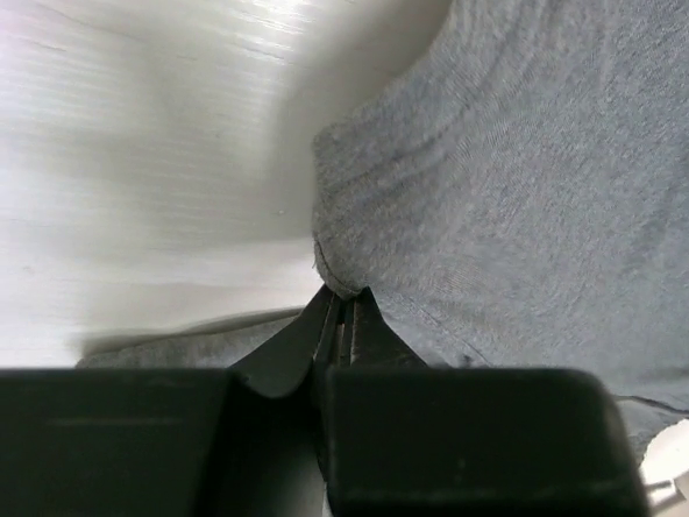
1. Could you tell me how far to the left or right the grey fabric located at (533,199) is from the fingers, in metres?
0.071 m to the right
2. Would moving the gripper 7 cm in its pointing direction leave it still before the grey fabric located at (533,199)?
no
